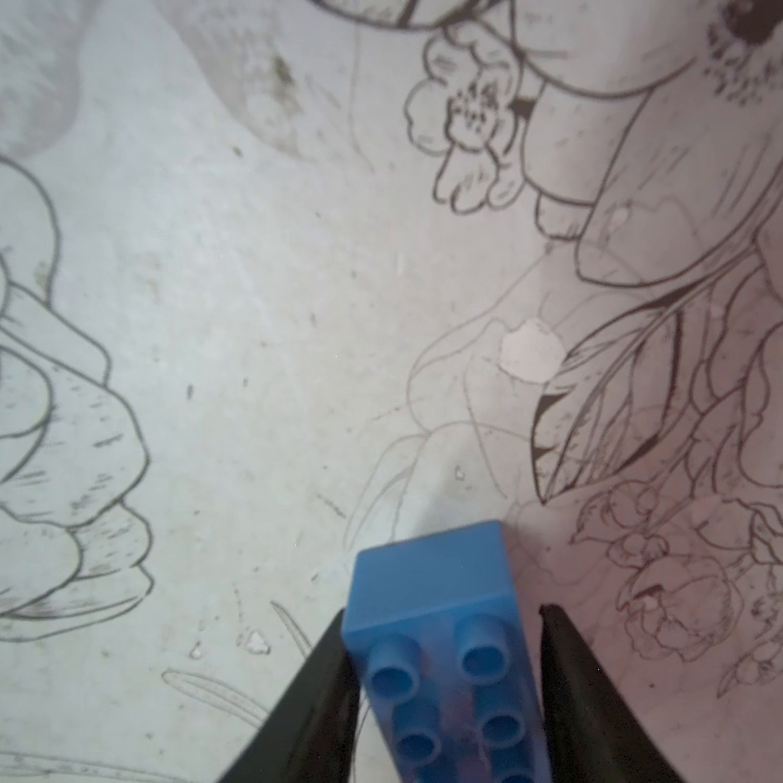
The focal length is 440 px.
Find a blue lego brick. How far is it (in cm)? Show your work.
Location: (432, 621)
Edges: (363, 685), (527, 649)
Size in pixels = √((527 − 363)² + (685 − 649)²) = 168 px
True size ≈ 3.0 cm
Distance from the camera = focal length × true size / size in pixels = 440 × 3.0 / 168 = 7.9 cm
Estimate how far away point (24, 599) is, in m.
0.095
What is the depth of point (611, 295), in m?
0.079
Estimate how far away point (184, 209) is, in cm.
7.2
